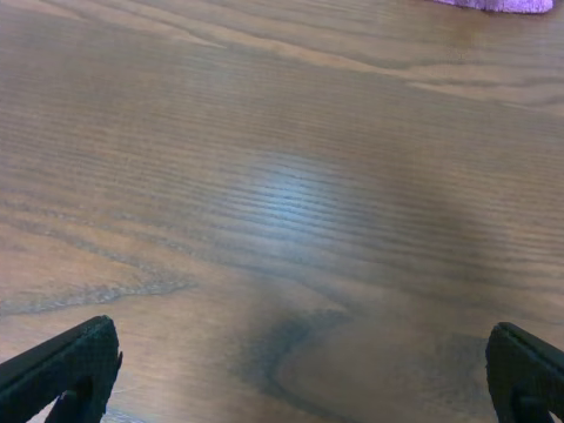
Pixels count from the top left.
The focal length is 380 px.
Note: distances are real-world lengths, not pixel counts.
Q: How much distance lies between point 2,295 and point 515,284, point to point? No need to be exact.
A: About 26 centimeters.
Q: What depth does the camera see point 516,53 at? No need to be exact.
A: About 31 centimeters.
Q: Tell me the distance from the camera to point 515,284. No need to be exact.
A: About 21 centimeters.
